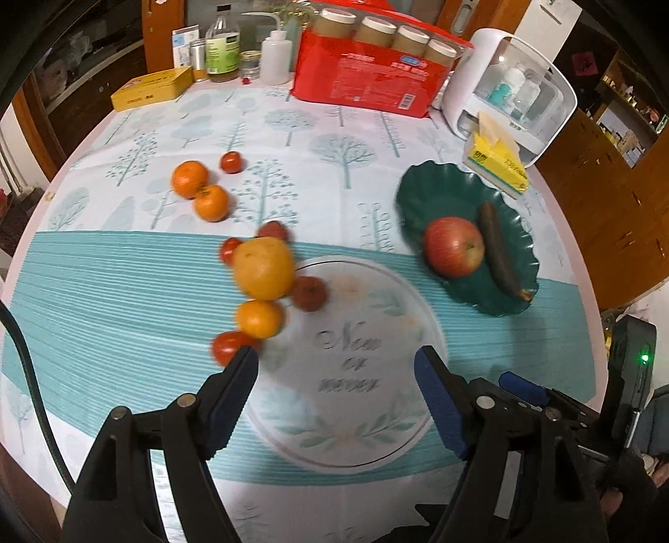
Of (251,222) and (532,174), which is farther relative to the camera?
(532,174)

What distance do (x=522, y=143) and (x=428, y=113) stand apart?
9.07 inches

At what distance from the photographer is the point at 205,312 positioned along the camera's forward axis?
0.699ft

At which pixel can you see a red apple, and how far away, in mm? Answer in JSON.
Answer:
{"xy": [455, 247], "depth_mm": 224}

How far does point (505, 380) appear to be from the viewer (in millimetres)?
203

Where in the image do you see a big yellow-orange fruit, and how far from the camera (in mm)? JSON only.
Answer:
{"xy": [263, 268], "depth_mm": 193}

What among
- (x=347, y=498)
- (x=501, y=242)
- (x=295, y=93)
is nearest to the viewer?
(x=347, y=498)

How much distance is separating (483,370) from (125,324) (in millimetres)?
378

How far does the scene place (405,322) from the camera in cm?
24.7

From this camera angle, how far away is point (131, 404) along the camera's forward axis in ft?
0.525

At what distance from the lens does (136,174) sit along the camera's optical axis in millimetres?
261

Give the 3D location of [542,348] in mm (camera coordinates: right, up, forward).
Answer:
(301, -93, 269)

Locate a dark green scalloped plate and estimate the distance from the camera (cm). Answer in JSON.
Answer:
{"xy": [435, 196], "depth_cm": 32.7}

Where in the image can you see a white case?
[509,87]

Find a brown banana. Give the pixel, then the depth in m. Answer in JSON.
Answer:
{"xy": [498, 250], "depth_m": 0.274}

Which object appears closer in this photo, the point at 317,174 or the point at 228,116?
the point at 317,174

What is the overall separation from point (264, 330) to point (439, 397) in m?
0.148

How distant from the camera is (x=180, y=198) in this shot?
0.846 ft

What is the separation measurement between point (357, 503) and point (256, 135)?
46.7 centimetres

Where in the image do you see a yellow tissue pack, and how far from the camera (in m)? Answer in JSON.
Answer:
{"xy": [497, 163], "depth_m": 0.365}

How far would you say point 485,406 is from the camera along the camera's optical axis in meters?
0.068

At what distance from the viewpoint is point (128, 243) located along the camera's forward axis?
0.727 ft

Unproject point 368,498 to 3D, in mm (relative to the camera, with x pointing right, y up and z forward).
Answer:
(31, -191, 168)
